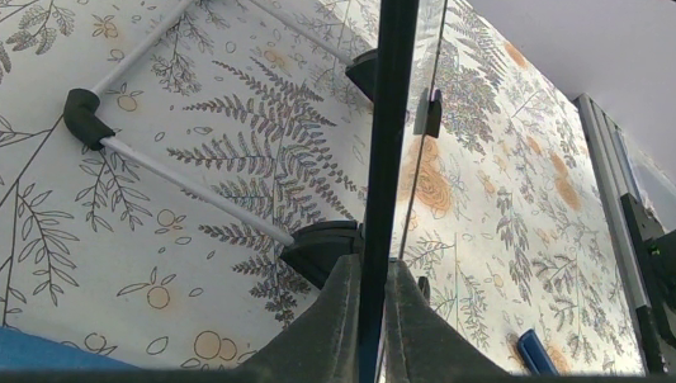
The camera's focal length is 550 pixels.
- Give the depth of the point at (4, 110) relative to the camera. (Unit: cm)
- about 20.9 centimetres
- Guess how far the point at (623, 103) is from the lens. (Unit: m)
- about 0.760 metres
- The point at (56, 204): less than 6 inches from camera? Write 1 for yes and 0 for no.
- 0
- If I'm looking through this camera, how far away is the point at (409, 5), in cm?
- about 9.5 centimetres
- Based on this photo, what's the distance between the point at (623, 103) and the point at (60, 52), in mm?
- about 747 millimetres
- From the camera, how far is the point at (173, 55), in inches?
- about 11.1 inches
